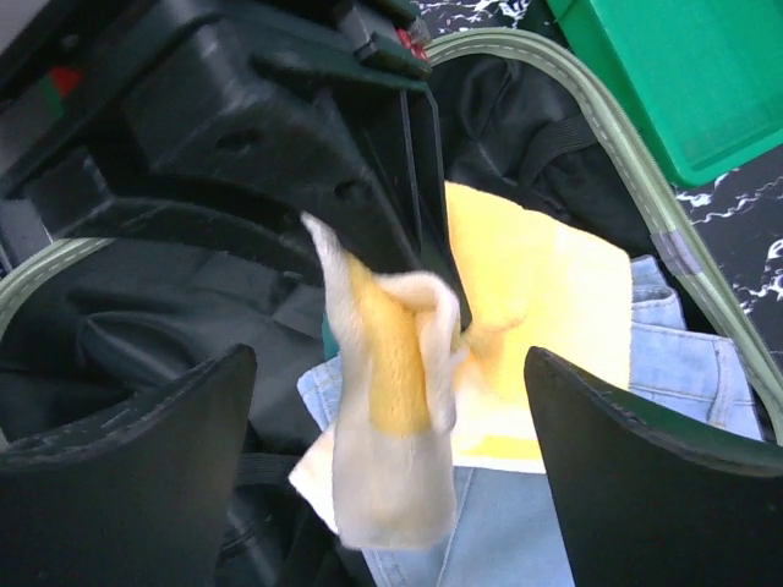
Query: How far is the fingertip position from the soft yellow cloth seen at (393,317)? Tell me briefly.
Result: 1.0 inches away.
